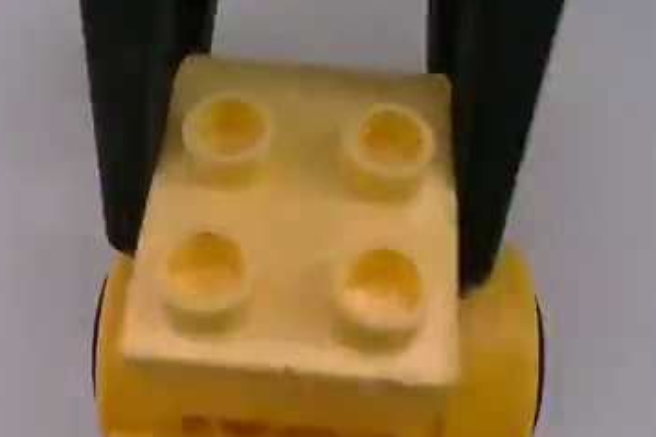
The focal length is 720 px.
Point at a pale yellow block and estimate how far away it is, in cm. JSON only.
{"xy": [256, 320], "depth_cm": 7.1}
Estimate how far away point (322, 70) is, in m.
0.084
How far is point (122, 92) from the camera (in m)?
0.075
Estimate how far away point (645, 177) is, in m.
0.150
